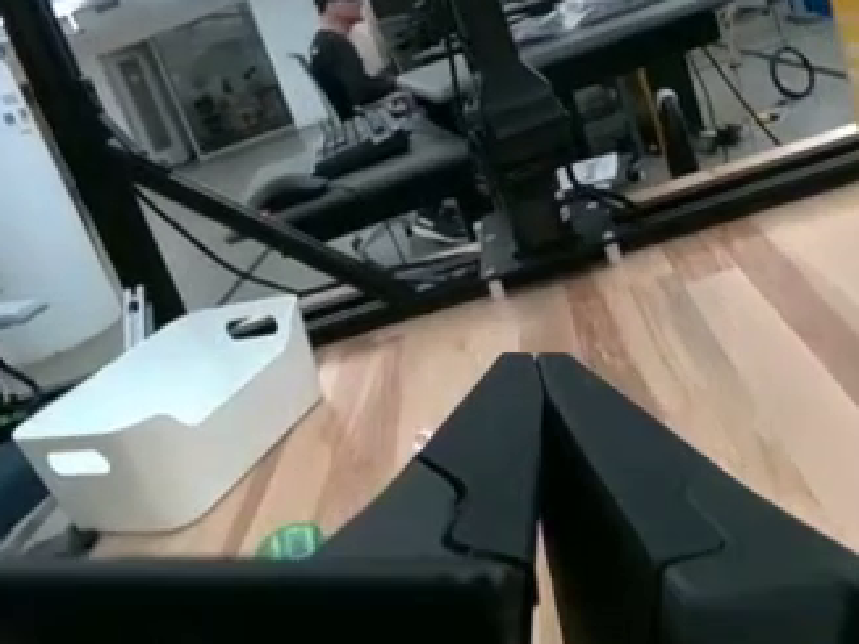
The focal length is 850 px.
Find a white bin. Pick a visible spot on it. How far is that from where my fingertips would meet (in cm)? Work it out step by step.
Where the fingertips would meet: at (537, 386), depth ≈ 10.9 cm
White bin: at (158, 432), depth ≈ 53.7 cm
Forward = object depth - fingertip depth = 53.7 - 10.9 = 42.8 cm
Right of the fingertips ≈ -19.8 cm
Down from the fingertips ≈ 10.2 cm
Straight-line distance = √(forward² + right² + down²) = √(42.8² + (-19.8)² + 10.2²) = 48.2 cm
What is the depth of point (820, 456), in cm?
40.7
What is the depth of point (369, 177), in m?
1.20
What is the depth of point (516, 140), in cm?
72.8
